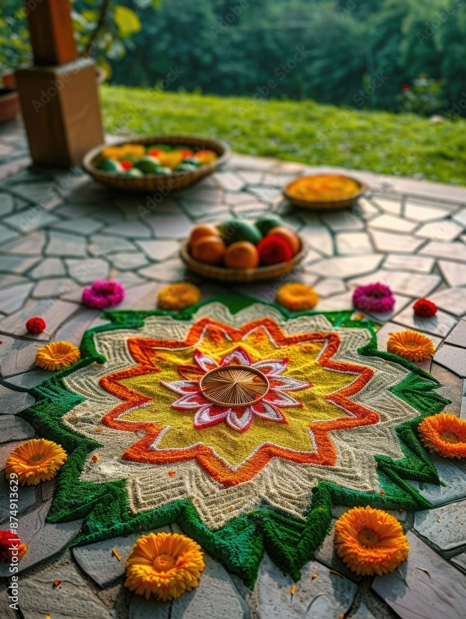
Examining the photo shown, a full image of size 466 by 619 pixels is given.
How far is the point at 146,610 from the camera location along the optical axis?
6.04ft

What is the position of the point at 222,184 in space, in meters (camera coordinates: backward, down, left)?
(-5.13, -1.06, 0.09)

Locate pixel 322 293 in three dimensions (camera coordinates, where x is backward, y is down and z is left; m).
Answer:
(-3.55, -0.10, -0.53)

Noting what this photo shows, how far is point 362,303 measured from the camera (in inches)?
132

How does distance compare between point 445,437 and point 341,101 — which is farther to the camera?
point 341,101

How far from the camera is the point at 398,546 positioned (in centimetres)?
196

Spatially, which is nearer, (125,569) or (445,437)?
(125,569)

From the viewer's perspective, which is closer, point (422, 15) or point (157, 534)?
point (157, 534)

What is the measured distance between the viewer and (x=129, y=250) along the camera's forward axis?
4.12 m

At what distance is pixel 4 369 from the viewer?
292 centimetres

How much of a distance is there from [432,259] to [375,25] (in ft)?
37.8

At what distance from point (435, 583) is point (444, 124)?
5.85m

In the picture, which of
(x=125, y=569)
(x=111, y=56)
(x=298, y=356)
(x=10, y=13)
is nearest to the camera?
(x=125, y=569)

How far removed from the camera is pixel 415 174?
5.23m

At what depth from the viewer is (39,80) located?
5062mm

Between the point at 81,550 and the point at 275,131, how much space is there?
207 inches

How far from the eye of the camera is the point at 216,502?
7.11ft

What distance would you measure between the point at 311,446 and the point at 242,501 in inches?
15.4

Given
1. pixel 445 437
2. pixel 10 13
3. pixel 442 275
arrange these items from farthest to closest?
pixel 10 13
pixel 442 275
pixel 445 437

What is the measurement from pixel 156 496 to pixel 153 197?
312 centimetres

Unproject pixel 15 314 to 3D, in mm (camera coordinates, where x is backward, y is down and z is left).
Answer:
(-3389, 26, 1221)

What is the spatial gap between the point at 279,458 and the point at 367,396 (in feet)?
1.84

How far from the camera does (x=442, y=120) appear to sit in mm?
6996
